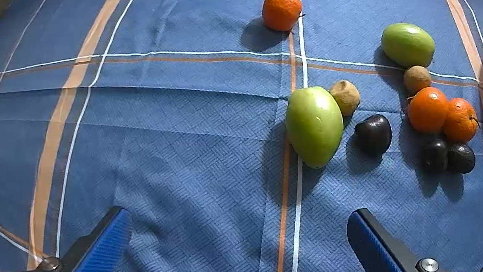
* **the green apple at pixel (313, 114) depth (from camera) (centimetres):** 15.4
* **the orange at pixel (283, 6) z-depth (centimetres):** 19.4
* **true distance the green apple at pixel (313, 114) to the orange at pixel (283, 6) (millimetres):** 101
